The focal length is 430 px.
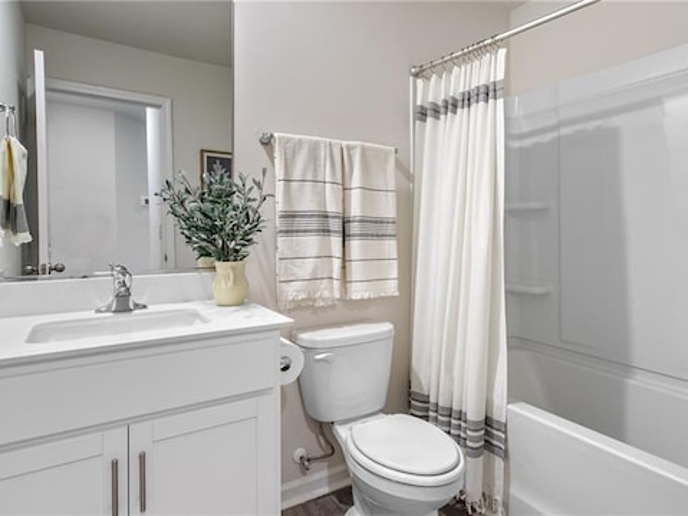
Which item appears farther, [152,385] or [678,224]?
[678,224]

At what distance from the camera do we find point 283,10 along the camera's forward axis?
6.09 ft

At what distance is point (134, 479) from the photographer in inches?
46.3

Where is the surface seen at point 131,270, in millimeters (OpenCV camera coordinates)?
(-777, 48, 1654)

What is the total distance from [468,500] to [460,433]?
27cm

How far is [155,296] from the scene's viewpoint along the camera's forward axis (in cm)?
167

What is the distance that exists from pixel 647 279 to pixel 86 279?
7.47 feet

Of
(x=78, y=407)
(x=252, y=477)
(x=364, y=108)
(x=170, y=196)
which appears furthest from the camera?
(x=364, y=108)

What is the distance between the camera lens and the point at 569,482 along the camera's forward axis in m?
1.44

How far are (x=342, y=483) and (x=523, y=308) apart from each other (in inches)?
52.9

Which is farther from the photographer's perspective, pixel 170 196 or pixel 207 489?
pixel 170 196

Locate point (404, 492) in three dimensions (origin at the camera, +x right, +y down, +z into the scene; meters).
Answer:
(0.19, 0.74, 1.35)

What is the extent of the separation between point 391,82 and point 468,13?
71cm

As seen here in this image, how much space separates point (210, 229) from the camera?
1636mm

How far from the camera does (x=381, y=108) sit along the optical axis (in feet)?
6.93

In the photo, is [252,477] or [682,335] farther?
[682,335]

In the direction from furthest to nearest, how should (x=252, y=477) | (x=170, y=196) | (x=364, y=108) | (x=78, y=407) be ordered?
(x=364, y=108) > (x=170, y=196) > (x=252, y=477) > (x=78, y=407)

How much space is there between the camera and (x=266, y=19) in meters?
1.82

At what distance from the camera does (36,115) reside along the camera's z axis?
1.54 metres

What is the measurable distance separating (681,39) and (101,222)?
8.12 feet

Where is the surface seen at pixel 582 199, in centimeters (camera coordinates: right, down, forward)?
(122, -30, 210)

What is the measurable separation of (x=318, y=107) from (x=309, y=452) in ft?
5.09

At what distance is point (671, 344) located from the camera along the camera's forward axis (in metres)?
1.76
